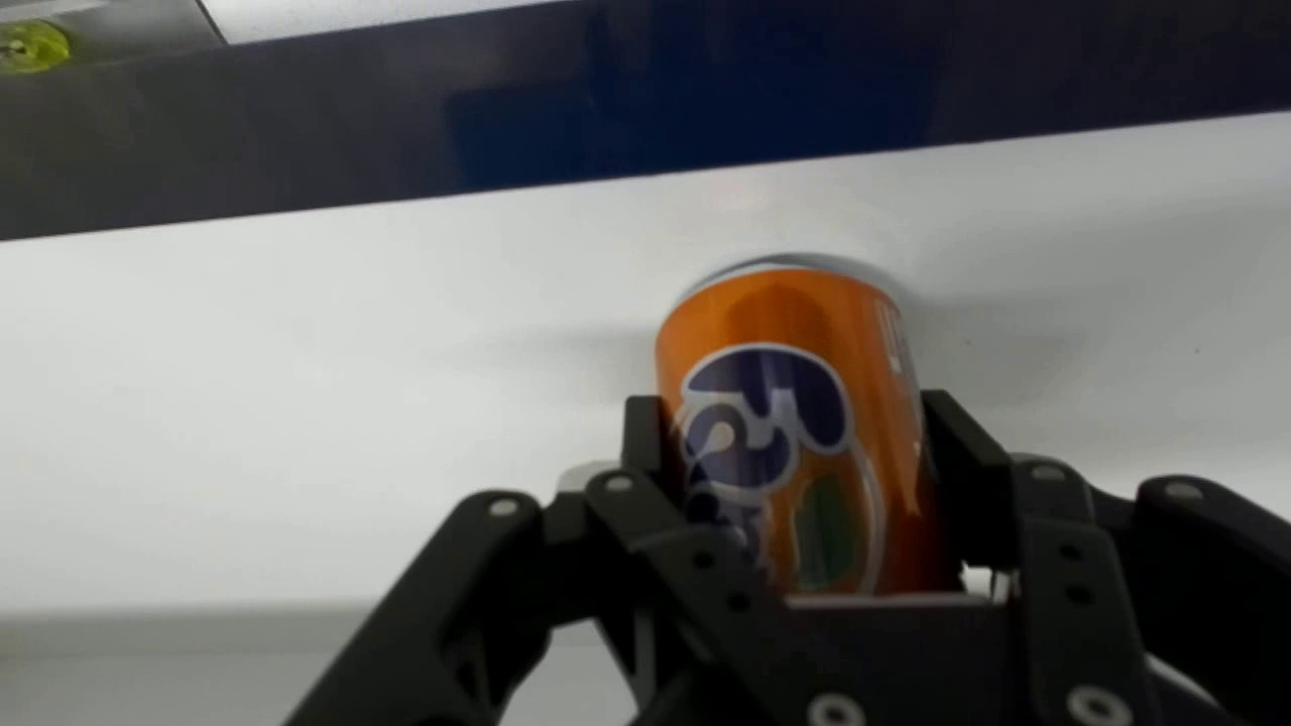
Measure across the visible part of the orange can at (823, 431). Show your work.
Physical size ≈ 4.8 cm
Endpoints: (685, 462), (921, 410)
Size in the image = sqrt((921 - 685)^2 + (462 - 410)^2) = 242 px
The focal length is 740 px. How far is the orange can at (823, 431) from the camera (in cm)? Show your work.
Distance = focal length * physical size / size in the image = 740 * 4.8 / 242 = 14.7 cm
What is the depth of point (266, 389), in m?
0.208
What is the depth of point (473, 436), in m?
0.223
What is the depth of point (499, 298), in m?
0.176
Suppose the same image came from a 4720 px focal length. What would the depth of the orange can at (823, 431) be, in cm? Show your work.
Distance = focal length * physical size / size in the image = 4720 * 4.8 / 242 = 93.6 cm
